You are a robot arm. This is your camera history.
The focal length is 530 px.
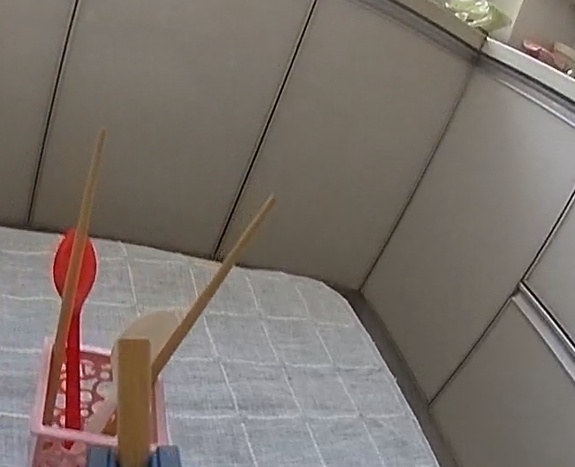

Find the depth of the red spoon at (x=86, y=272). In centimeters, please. 28.4
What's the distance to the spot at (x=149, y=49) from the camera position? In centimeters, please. 80.2
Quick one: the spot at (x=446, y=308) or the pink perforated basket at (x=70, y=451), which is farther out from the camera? spot at (x=446, y=308)
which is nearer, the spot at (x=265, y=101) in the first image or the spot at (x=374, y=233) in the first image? spot at (x=265, y=101) in the first image
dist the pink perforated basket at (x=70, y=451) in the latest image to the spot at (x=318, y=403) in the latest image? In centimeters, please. 28.1
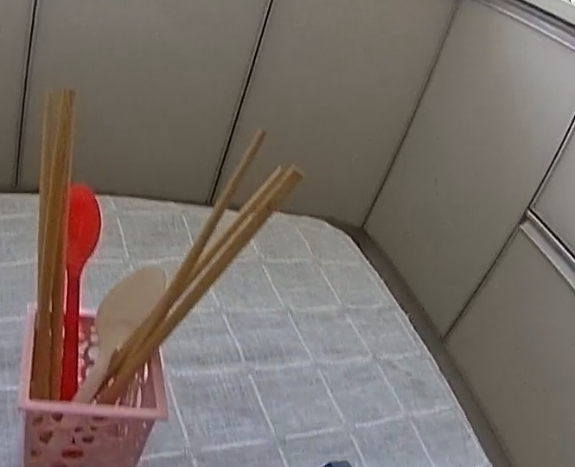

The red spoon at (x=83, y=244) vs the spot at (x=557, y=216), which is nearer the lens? red spoon at (x=83, y=244)
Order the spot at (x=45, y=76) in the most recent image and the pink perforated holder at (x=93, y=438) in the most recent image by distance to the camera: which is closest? pink perforated holder at (x=93, y=438) in the most recent image
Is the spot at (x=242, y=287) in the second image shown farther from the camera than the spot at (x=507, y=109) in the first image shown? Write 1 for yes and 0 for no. 0
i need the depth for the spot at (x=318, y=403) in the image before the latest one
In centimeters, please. 47.4
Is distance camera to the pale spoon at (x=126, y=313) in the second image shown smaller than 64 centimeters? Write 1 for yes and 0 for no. 1
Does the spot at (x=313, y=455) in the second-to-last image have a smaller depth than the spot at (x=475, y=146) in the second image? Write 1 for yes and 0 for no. 1
